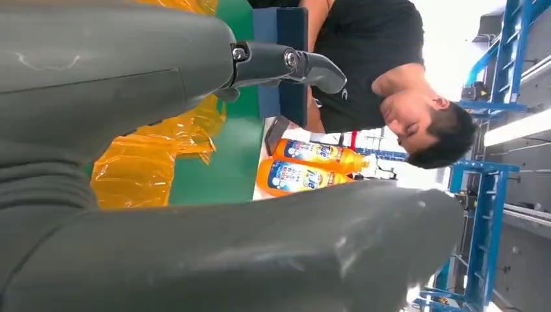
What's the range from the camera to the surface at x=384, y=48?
71.4 centimeters.
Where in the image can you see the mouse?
I can't spot any mouse.
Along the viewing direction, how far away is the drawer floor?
I can't see the drawer floor here.
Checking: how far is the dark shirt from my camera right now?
73.5 centimeters.
